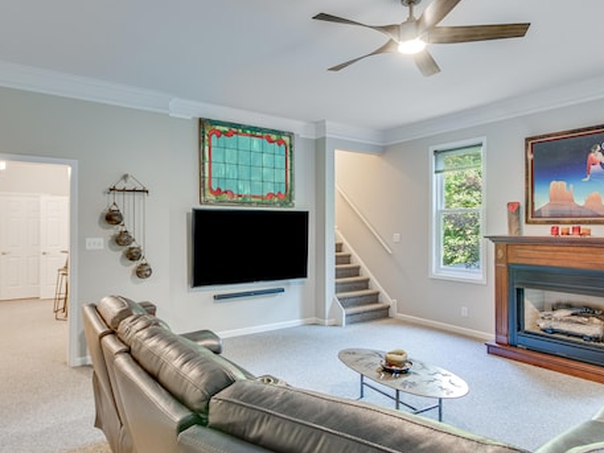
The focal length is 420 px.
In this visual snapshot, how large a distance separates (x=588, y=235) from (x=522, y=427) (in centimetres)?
210

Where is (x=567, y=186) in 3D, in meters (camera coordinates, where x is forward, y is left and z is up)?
(4.06, -2.69, 0.40)

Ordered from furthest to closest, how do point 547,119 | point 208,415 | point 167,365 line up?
point 547,119 → point 167,365 → point 208,415

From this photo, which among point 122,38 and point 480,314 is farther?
point 480,314

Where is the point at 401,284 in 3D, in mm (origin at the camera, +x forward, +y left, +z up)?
(5996, -1440, -832)

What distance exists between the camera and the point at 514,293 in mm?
4279

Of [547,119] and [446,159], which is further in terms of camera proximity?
[446,159]

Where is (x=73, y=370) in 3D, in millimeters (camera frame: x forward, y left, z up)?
(4043, 2085, -1314)

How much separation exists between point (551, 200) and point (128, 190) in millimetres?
4379

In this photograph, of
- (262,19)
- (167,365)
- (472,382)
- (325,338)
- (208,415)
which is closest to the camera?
(208,415)

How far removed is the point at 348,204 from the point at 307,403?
19.7 ft

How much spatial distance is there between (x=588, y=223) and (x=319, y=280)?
3.27 metres

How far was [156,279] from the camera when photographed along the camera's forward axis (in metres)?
4.60

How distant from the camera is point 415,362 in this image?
288 centimetres

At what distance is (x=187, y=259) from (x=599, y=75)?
463 cm

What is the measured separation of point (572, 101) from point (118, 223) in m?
4.76

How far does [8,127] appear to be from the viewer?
3875mm

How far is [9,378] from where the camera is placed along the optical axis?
12.7 feet

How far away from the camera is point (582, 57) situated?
3301 millimetres

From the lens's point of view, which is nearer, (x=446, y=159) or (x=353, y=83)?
(x=353, y=83)

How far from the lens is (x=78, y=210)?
4.19m

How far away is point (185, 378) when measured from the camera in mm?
1382

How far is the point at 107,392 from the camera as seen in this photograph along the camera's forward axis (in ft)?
7.49
